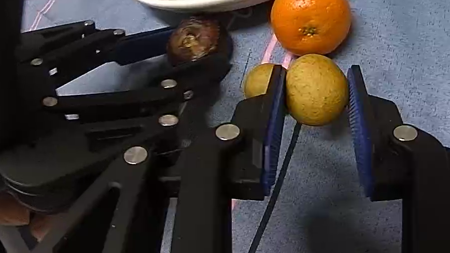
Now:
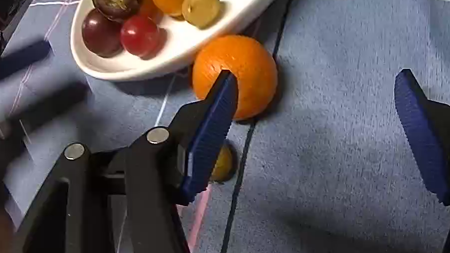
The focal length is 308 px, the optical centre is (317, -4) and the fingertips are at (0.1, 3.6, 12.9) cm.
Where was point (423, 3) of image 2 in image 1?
out of view
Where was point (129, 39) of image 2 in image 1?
out of view
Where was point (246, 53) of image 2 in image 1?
out of view
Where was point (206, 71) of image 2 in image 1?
[293, 2]
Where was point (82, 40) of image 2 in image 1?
out of view
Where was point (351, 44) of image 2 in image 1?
[410, 6]
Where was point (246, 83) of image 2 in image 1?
[330, 20]
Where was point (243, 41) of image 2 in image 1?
out of view
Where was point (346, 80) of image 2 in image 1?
[407, 34]
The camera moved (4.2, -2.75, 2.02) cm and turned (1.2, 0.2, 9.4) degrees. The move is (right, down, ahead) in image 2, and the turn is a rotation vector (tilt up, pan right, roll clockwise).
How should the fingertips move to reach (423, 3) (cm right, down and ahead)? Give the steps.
Match in image 1: out of view, so can't triangulate
Estimated depth ~ 17.0 cm
Right of the camera ~ 6.1 cm
Down from the camera ~ 0.4 cm
Offset = (right, down, depth) - fingertips = (6.1, 0.4, 17.0) - (0.1, 3.6, 12.9) = (6.0, -3.2, 4.1) cm
Between the fingers? no
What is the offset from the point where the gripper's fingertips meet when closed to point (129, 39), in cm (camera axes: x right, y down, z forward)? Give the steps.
Match in image 1: out of view, so can't triangulate
Estimated depth ~ 18.8 cm
Right of the camera ~ -13.4 cm
Down from the camera ~ 3.0 cm
Offset = (right, down, depth) - fingertips = (-13.4, 3.0, 18.8) - (0.1, 3.6, 12.9) = (-13.5, -0.6, 5.9) cm
Between the fingers? no
